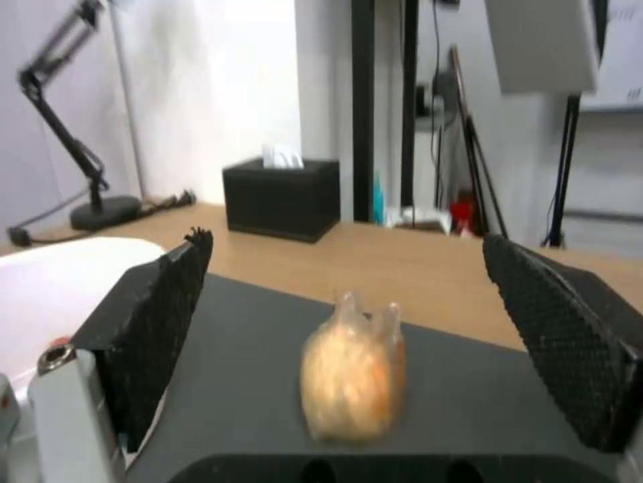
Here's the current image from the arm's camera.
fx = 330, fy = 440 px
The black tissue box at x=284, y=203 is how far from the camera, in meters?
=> 0.597m
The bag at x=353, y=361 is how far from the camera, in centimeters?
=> 24.3cm
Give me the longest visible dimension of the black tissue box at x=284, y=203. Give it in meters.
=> 0.227m
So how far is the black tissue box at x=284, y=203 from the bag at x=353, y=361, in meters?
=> 0.383m
